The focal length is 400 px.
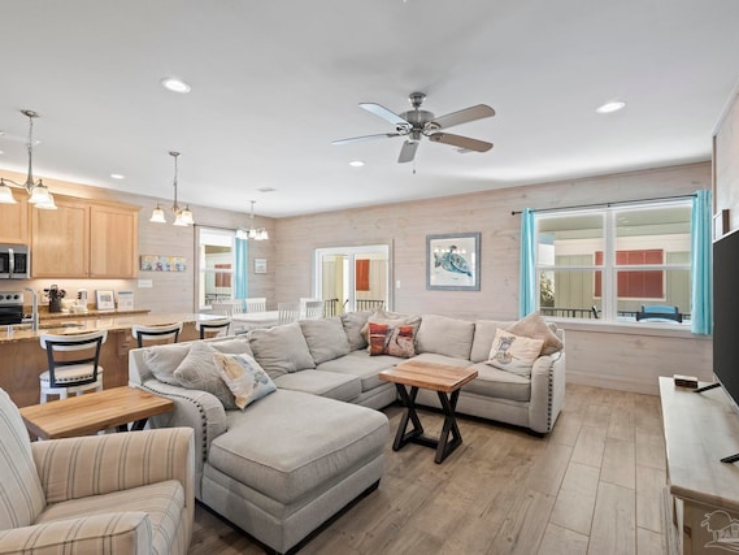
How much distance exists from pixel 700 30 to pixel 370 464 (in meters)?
2.96

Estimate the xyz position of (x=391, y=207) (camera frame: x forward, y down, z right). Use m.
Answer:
(6.79, -1.21, 0.37)

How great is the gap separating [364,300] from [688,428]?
5.64 metres

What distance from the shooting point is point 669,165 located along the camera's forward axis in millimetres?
4537

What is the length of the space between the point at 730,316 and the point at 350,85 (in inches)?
101

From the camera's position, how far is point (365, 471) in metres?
2.32

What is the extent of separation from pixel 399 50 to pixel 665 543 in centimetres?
295

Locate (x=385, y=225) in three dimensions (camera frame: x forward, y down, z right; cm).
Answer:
(688, -90, 26)

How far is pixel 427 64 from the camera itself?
237 cm

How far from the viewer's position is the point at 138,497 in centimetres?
152

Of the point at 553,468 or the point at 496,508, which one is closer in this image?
the point at 496,508

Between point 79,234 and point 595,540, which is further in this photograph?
point 79,234

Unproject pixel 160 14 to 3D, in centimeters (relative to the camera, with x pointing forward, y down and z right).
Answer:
(190, -128, -102)

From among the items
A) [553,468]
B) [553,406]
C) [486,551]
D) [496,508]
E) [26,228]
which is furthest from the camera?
[26,228]

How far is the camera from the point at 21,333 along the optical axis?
3.23 meters

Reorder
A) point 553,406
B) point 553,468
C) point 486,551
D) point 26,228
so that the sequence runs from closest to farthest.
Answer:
point 486,551 → point 553,468 → point 553,406 → point 26,228

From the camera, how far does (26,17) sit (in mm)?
1893

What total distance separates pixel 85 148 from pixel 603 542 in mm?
5101

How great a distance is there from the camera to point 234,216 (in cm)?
742

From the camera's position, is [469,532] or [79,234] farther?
[79,234]

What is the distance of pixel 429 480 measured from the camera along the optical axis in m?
2.65

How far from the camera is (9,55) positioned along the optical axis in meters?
2.20

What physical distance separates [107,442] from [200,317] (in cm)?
319
